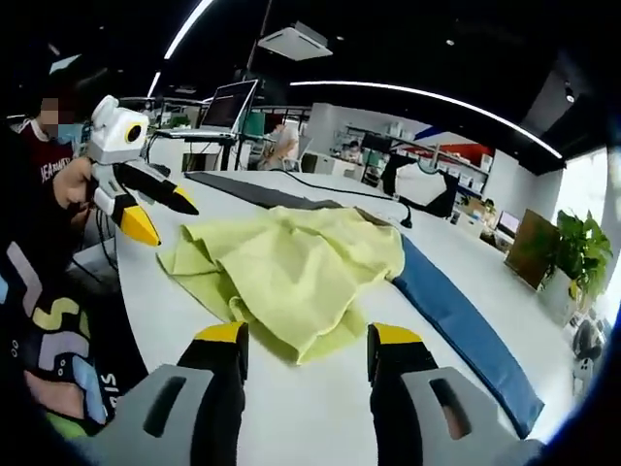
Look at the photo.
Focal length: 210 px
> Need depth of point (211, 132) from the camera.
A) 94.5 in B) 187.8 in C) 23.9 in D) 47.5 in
C
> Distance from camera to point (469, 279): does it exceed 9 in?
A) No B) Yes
B
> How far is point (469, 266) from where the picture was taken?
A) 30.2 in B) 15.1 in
B
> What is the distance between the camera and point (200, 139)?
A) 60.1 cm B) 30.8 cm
A
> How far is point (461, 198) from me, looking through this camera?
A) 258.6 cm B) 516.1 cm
A
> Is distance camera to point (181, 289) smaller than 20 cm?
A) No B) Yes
B
